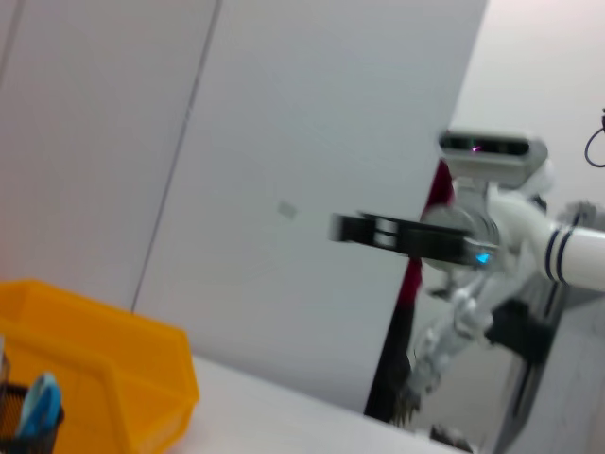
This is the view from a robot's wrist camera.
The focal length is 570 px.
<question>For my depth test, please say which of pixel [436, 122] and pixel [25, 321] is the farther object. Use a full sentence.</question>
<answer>In this photo, of pixel [436, 122] and pixel [25, 321], the more distant one is pixel [436, 122].</answer>
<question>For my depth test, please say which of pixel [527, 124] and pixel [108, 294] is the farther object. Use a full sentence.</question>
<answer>In this photo, of pixel [527, 124] and pixel [108, 294], the more distant one is pixel [527, 124].</answer>
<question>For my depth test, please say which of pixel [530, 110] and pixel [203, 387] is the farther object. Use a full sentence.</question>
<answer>In this photo, of pixel [530, 110] and pixel [203, 387], the more distant one is pixel [530, 110].</answer>
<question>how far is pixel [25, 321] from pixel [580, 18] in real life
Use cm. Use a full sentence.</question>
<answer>The distance of pixel [580, 18] from pixel [25, 321] is about 222.7 centimetres.</answer>
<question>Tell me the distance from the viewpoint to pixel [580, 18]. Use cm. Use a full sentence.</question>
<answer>The camera sees pixel [580, 18] at a depth of 214.8 centimetres.</answer>
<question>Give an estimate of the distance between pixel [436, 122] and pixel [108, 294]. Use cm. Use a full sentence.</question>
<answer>distance from pixel [436, 122] to pixel [108, 294] is roughly 53.0 centimetres</answer>
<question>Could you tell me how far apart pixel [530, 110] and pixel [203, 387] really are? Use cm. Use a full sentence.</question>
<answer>The straight-line distance between pixel [530, 110] and pixel [203, 387] is 182.6 centimetres.</answer>
